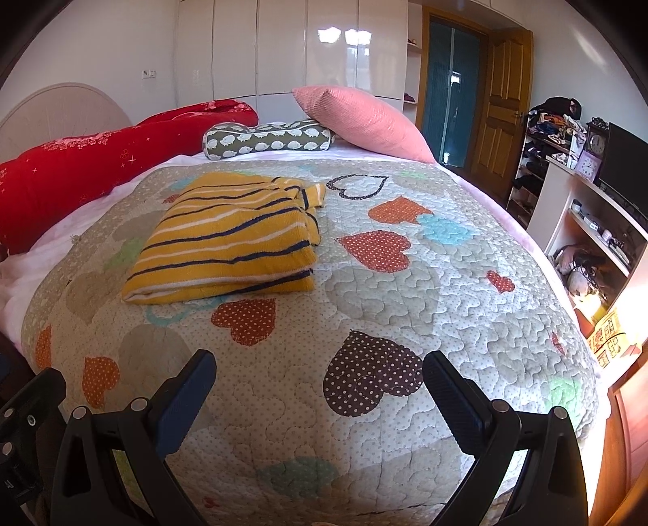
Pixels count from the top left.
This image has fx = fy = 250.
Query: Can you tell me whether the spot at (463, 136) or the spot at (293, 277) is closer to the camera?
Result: the spot at (293, 277)
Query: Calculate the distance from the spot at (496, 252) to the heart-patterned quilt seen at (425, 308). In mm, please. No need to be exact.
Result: 186 mm
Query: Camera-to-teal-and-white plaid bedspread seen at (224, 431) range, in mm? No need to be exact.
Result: no teal-and-white plaid bedspread in view
